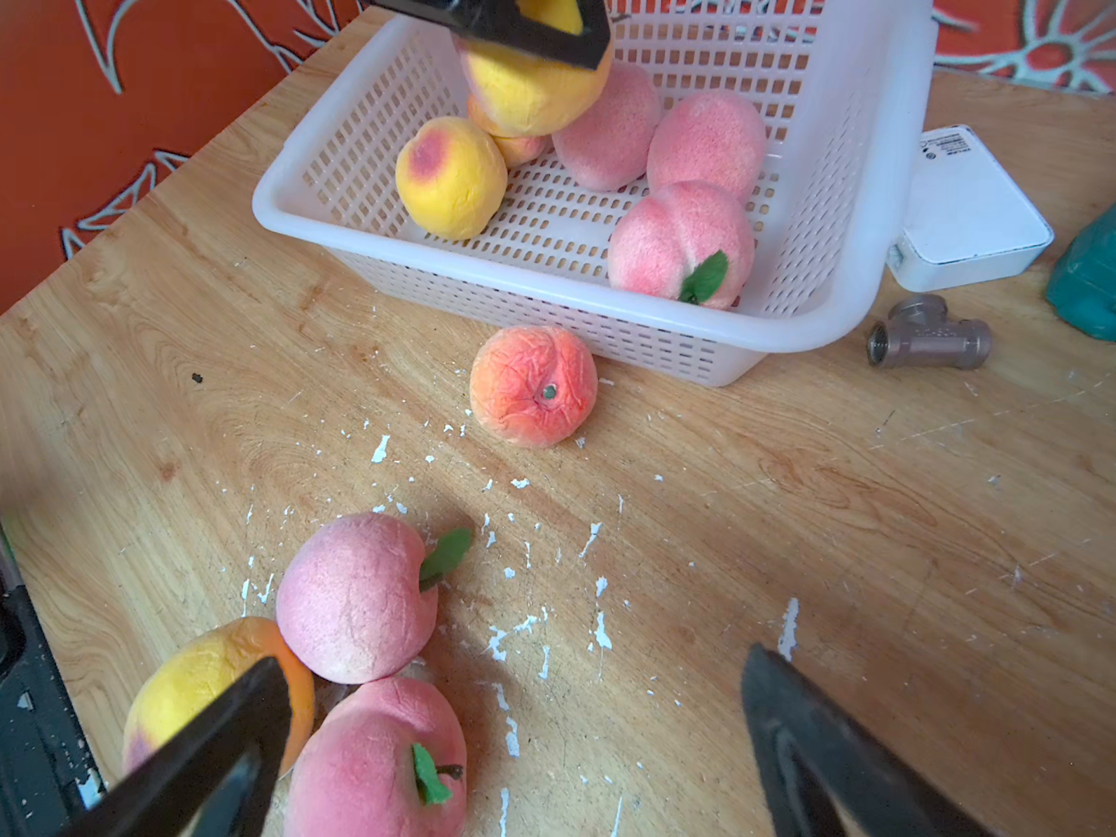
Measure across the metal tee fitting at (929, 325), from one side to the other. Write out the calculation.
Physical size: about 3.7 cm
Edges: (929, 365), (930, 294)
Apparent size = sqrt((930 - 929)^2 + (365 - 294)^2) = 71 px
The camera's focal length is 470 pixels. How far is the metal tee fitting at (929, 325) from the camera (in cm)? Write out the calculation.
Depth = focal length * physical size / apparent size = 470 * 3.7 / 71 = 24.5 cm
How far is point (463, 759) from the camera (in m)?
0.205
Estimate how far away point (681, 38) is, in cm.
33.1
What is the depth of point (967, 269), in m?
0.275
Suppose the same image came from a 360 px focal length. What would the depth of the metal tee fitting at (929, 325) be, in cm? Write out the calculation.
Depth = focal length * physical size / apparent size = 360 * 3.7 / 71 = 18.8 cm
